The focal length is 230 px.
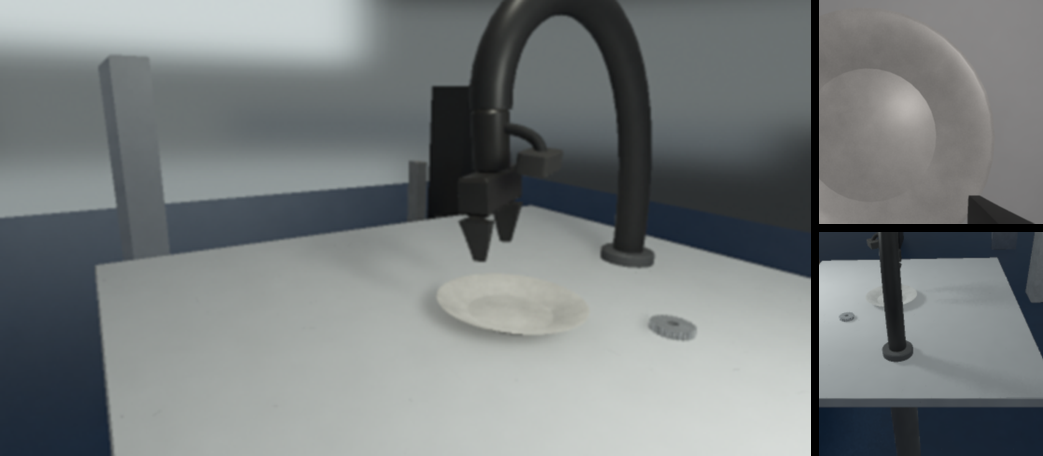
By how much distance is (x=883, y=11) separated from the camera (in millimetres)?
169

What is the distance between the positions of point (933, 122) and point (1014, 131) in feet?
0.22

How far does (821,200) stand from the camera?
188 millimetres

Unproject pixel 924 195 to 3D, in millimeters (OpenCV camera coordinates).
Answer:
(-6, 69, 192)

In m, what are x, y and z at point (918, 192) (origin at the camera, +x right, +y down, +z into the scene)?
(-0.011, 0.067, 0.194)

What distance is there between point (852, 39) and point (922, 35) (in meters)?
0.05

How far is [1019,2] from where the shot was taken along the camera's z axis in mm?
195

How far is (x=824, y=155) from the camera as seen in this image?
19.0 cm

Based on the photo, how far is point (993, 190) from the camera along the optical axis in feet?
0.67

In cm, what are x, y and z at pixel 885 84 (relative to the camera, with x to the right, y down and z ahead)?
(-3.8, -2.3, 18.9)

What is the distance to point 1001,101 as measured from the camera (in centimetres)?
19.9

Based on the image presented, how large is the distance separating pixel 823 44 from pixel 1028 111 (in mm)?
174

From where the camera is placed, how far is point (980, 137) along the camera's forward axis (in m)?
0.18

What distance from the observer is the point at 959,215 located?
183mm

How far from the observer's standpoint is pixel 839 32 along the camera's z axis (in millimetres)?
173
